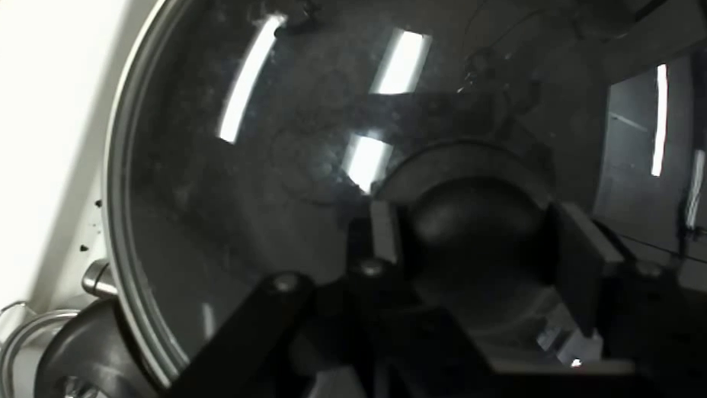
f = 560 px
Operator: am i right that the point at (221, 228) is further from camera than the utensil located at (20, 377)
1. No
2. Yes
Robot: 1. No
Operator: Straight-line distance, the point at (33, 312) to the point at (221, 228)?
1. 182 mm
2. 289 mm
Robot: 1. 182 mm
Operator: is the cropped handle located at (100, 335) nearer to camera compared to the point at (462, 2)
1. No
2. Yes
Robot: 1. No
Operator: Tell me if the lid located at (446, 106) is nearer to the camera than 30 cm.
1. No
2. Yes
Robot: 2. Yes
